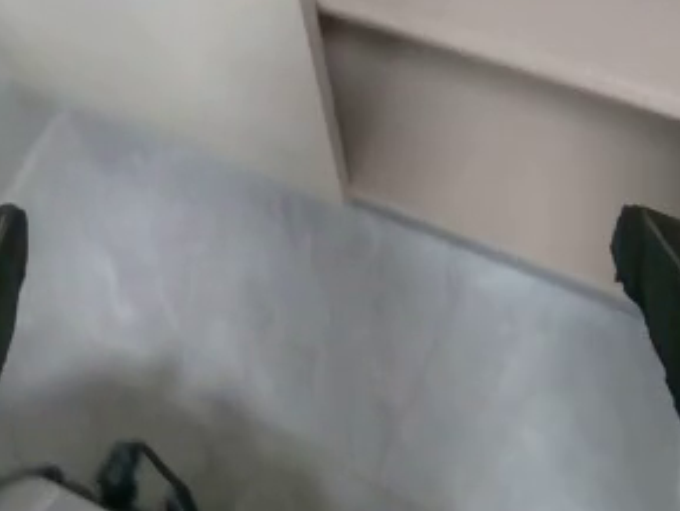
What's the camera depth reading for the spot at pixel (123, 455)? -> 721 mm.
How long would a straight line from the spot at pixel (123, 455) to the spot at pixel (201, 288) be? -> 195 mm.
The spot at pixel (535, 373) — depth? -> 771 mm.
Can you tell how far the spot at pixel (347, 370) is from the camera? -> 780 mm.
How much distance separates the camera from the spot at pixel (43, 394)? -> 787 mm.
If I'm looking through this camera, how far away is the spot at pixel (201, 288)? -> 827 mm.
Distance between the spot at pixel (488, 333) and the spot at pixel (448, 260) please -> 85 mm.
